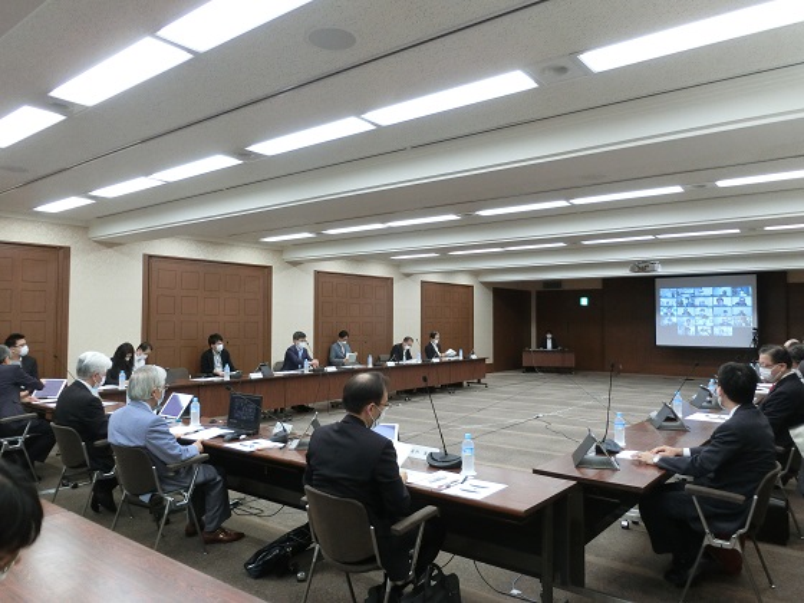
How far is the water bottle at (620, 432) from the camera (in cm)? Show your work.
Edge pixels: (619, 412), (620, 447)
Actual size ≈ 23.6 cm
Apparent size = √((620 - 619)² + (447 - 412)²) = 35 px
Focal length ≈ 580 px
Depth = focal length · actual size / apparent size = 580 · 23.6 / 35 = 391.1 cm
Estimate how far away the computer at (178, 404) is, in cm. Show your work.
Edge pixels: (184, 393), (167, 419)
Actual size ≈ 27.3 cm
Apparent size = √((184 - 167)² + (419 - 393)²) = 31 px
Depth = focal length · actual size / apparent size = 580 · 27.3 / 31 = 510.8 cm
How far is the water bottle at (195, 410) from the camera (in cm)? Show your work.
Edge pixels: (194, 397), (194, 426)
Actual size ≈ 24.2 cm
Apparent size = 426 - 397 = 29 px
Depth = focal length · actual size / apparent size = 580 · 24.2 / 29 = 484.0 cm
